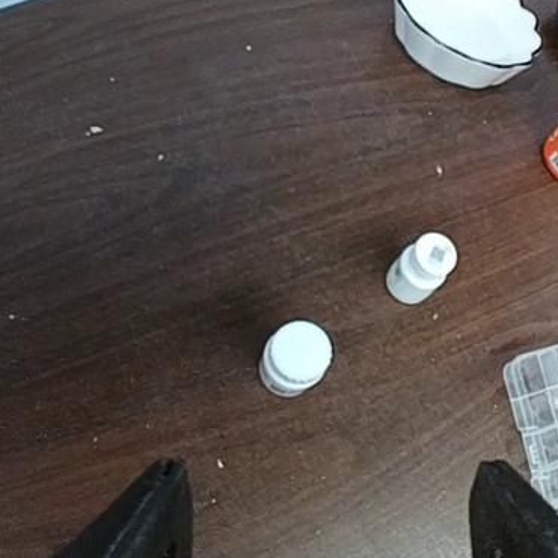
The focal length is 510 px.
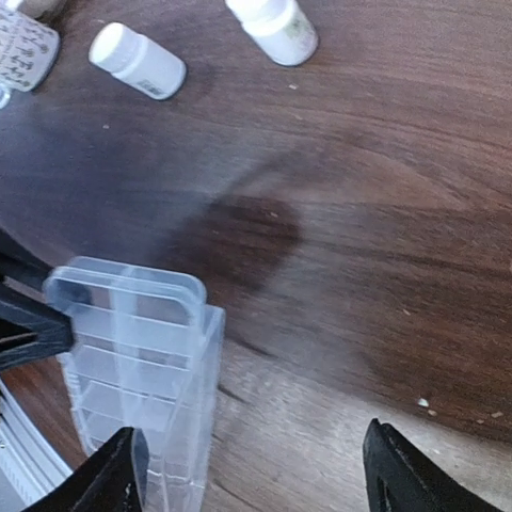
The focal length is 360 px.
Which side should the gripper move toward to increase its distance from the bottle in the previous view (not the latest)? Left
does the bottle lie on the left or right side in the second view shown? Left
